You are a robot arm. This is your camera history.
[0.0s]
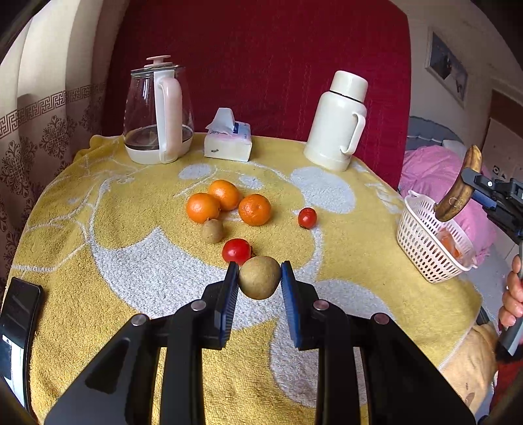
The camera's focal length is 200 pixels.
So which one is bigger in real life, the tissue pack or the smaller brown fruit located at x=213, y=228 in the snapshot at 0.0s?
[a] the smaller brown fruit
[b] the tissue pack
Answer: [b] the tissue pack
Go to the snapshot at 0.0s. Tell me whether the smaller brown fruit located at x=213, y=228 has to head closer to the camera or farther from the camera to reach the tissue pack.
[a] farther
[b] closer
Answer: [a] farther
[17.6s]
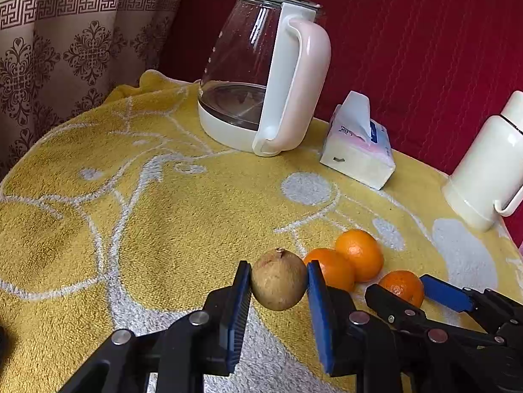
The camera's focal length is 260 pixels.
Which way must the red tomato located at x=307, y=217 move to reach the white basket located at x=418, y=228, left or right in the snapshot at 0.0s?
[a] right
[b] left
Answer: [a] right
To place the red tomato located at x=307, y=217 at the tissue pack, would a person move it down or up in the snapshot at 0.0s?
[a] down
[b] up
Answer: [b] up
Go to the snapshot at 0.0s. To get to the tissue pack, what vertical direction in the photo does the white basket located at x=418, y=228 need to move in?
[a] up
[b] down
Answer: [a] up
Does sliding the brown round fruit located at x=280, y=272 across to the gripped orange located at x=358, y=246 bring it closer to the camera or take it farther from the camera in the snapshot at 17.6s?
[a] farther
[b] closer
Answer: [a] farther
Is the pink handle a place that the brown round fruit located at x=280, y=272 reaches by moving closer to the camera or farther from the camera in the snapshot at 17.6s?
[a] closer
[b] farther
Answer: [b] farther
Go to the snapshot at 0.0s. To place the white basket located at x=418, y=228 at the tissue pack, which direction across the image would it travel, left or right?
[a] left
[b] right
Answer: [a] left
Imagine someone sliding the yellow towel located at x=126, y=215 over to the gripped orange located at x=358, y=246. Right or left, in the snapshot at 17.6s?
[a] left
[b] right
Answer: [b] right
